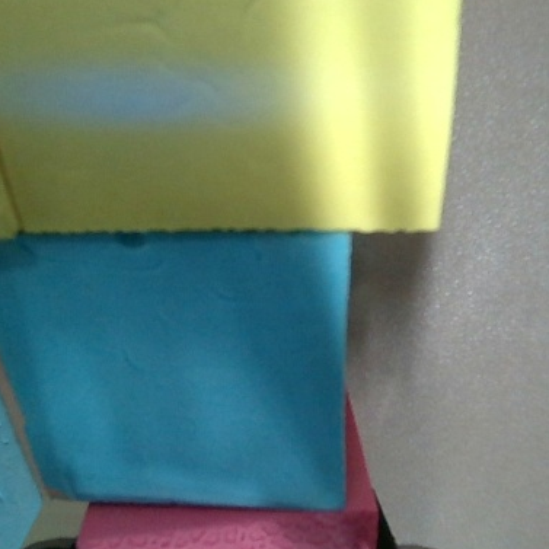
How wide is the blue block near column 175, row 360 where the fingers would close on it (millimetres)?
~58mm

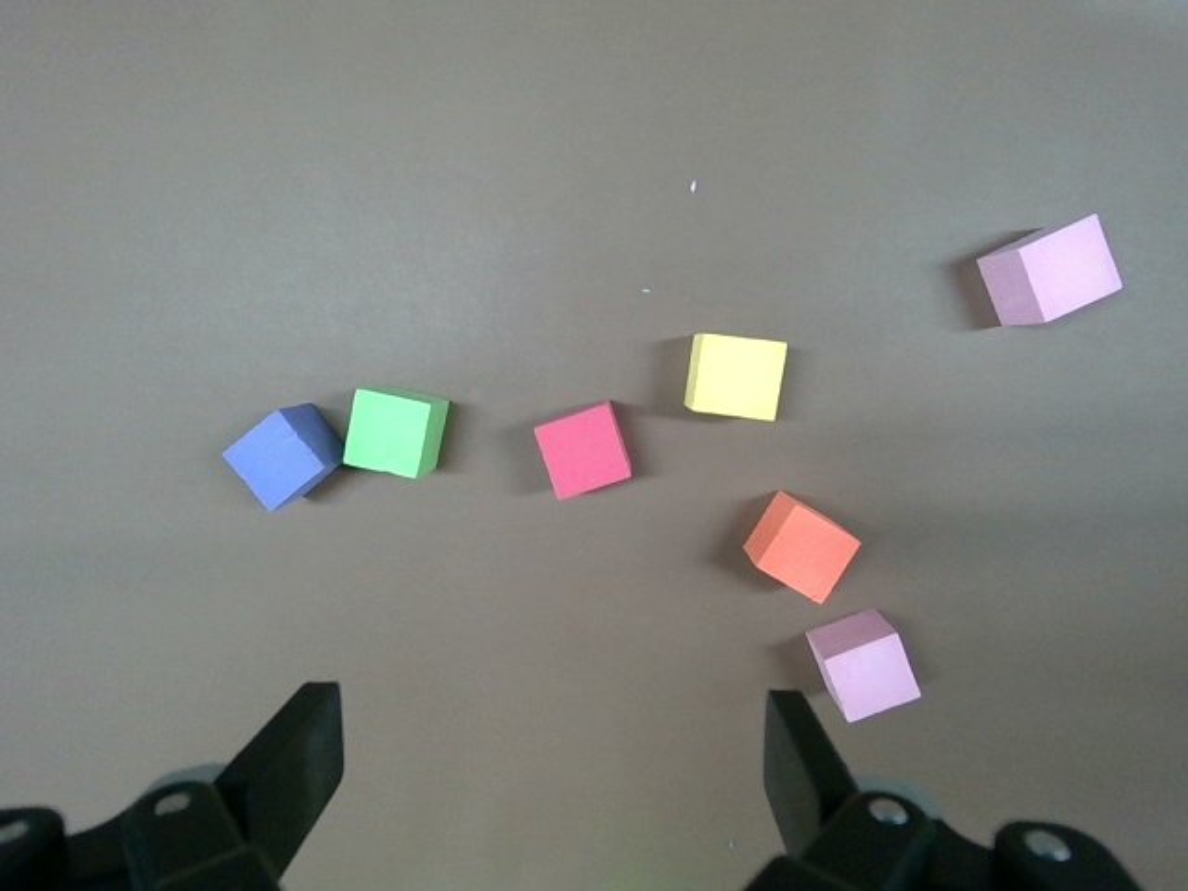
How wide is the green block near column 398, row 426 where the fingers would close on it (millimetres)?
~71mm

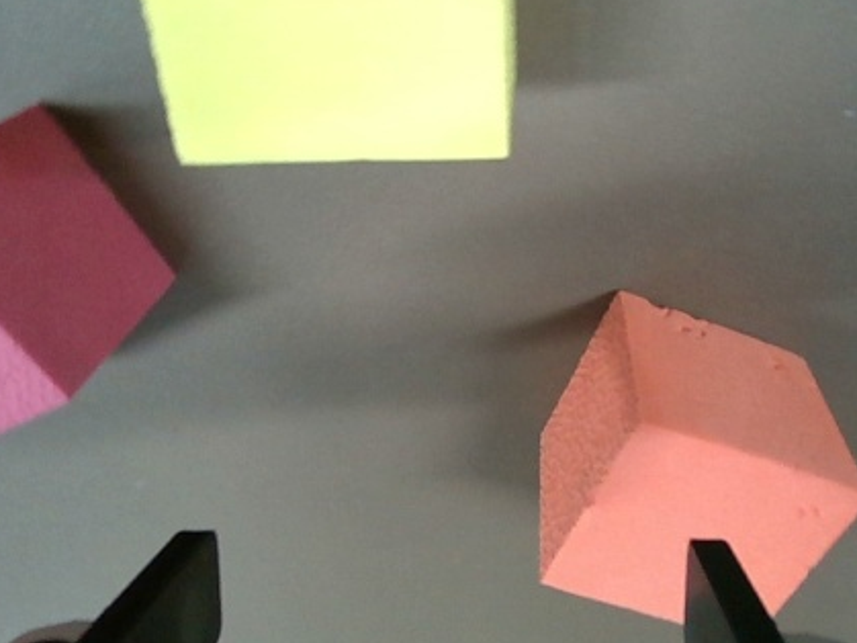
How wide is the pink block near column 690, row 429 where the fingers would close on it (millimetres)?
~89mm

